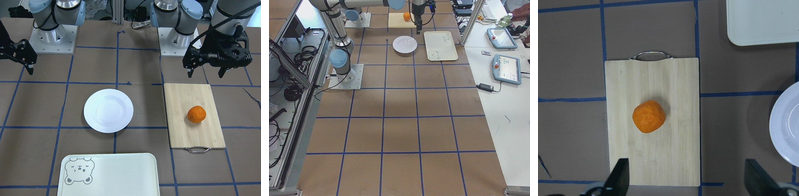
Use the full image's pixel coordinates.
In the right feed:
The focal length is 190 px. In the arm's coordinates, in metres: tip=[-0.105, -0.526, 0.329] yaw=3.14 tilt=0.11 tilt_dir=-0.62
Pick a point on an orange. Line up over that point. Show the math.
Orange: pixel (649, 116)
Where the gripper would land: (686, 114)
Gap right in the picture ≈ -0.083 m
Gap up in the picture ≈ 0.006 m
Picture right, in the arm's axes = (cos(yaw), sin(yaw)) = (cos(3.14), sin(3.14)) = (-1.000, 0.002)
Picture up, in the arm's axes = (-sin(yaw), cos(yaw)) = (-0.002, -1.000)
Move = gap right * picture right + gap up * picture up = -0.083 * (-1.000, 0.002) + 0.006 * (-0.002, -1.000) = (0.083, -0.006) m
New position = tip + move = (-0.105, -0.526) + (0.083, -0.006) = (-0.022, -0.532) m
Distance to move = sqrt(0.083^2 + (-0.006)^2) = 0.083 m
Lined up before the move (within 0.02 m)? 0.083 >= 0.02, so no
